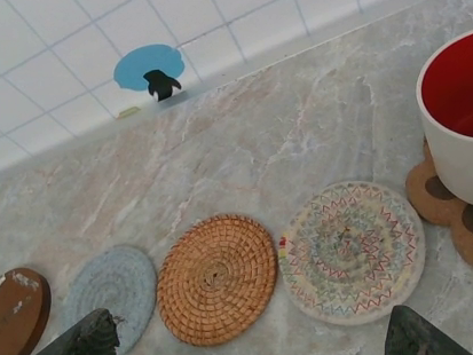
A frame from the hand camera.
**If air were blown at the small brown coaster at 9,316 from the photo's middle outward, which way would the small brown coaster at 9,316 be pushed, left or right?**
left

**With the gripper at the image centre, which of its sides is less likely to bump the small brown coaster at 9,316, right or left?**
right

